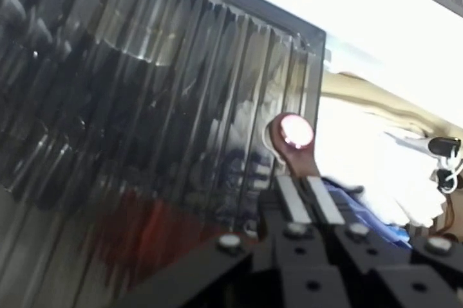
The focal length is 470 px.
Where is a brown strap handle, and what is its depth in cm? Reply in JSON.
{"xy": [305, 163], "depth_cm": 17.4}
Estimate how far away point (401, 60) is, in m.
0.24
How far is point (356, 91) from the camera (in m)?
0.29
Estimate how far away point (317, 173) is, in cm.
17.2
